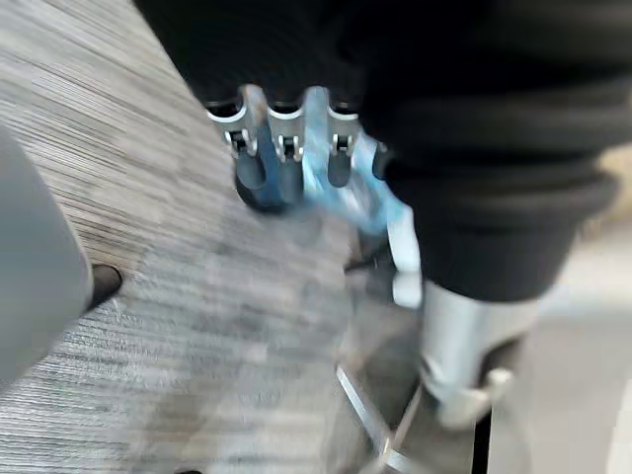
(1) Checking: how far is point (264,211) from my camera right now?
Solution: approximately 27.4 in
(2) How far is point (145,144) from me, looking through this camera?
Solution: approximately 22.5 in
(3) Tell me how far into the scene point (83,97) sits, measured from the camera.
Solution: approximately 20.7 in
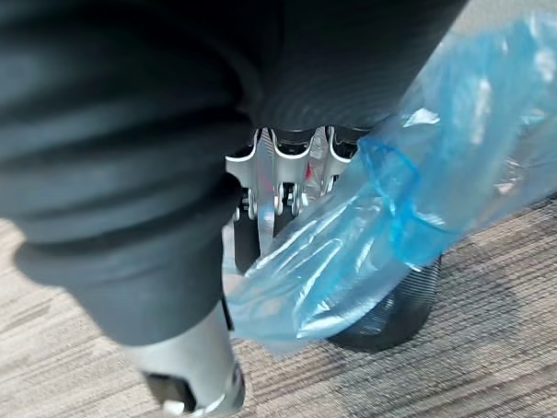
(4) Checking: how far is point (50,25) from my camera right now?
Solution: approximately 1.9 in
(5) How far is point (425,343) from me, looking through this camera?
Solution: approximately 12.7 in
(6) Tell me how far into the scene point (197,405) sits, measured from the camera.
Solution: approximately 3.9 in
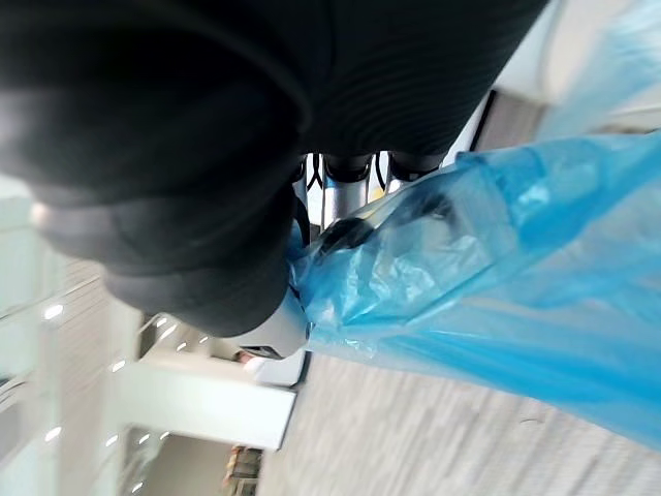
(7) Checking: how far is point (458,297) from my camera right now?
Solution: approximately 4.0 in
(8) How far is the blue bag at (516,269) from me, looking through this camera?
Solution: approximately 4.1 in
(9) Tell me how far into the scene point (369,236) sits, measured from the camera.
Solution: approximately 4.3 in
